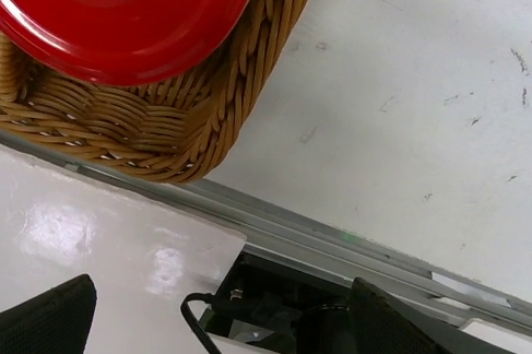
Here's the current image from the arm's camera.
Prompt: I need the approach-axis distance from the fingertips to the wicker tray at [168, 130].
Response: 4 inches.

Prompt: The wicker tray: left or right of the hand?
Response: Left.

